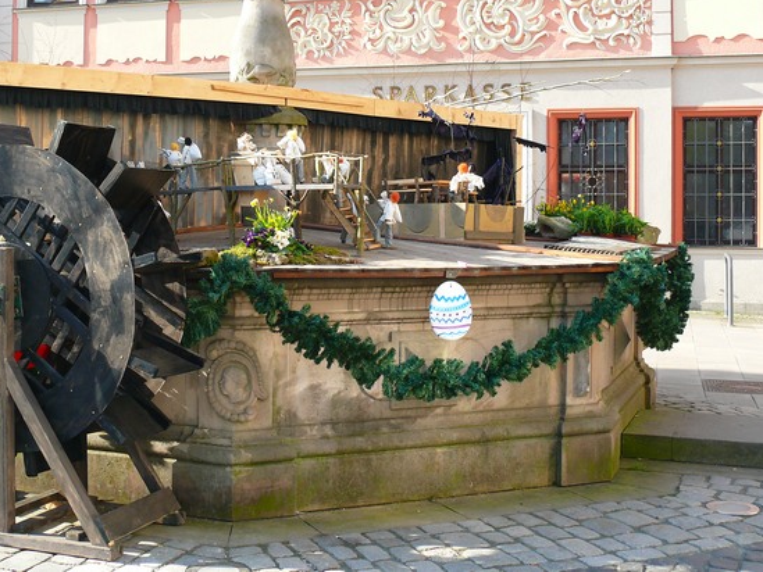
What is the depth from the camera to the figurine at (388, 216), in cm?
765.0
